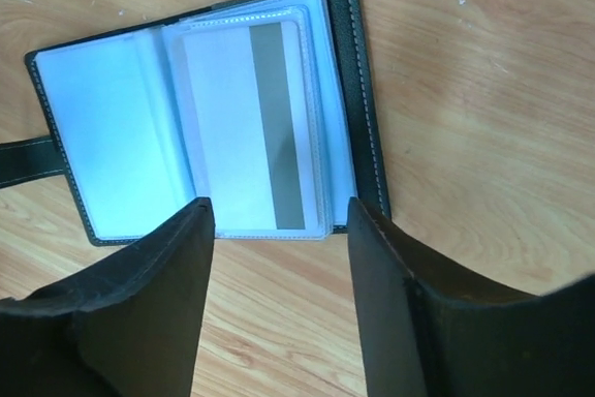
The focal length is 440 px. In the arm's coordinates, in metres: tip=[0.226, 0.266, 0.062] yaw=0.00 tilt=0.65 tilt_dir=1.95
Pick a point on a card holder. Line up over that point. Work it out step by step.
Card holder: at (179, 128)
Where the gripper would land: (292, 175)
Error right in the picture ≈ -0.051 m
Error up in the picture ≈ 0.017 m
Picture right, in the arm's axes = (cos(yaw), sin(yaw)) = (cos(0.00), sin(0.00)) = (1.000, 0.000)
Picture up, in the arm's axes = (-sin(yaw), cos(yaw)) = (0.000, 1.000)
Move = error right × picture right + error up × picture up = -0.051 × (1.000, 0.000) + 0.017 × (0.000, 1.000) = (-0.051, 0.017) m
Goal = tip + move = (0.226, 0.266) + (-0.051, 0.017) = (0.175, 0.283) m
Length of the move = √((-0.051)² + 0.017²) = 0.054 m
Lined up to begin with (within 0.02 m)? 0.054 ≥ 0.02, so no
